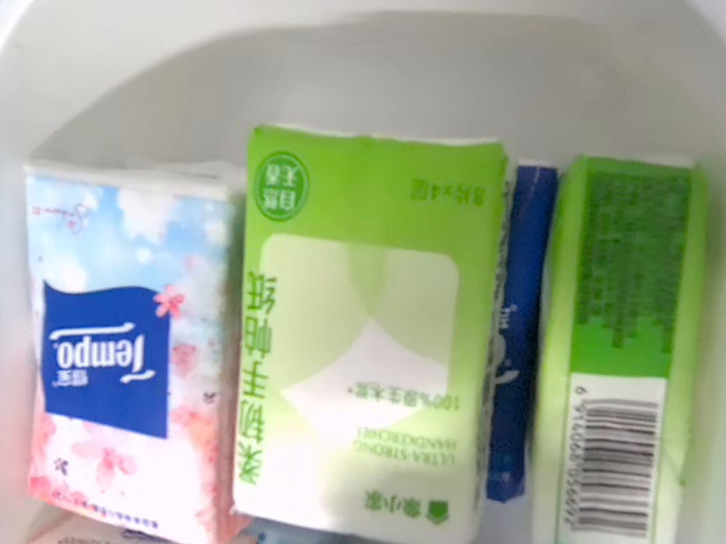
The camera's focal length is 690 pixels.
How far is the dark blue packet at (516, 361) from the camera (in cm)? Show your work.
Real size ≈ 6.8 cm
Edge pixels: (501, 502), (538, 166)
Apparent size = sqrt((538 - 501)^2 + (502 - 166)^2) = 338 px
Depth = focal length * real size / apparent size = 690 * 6.8 / 338 = 13.9 cm
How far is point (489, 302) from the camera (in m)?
0.134
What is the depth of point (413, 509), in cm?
13.7
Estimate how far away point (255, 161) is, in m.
0.139
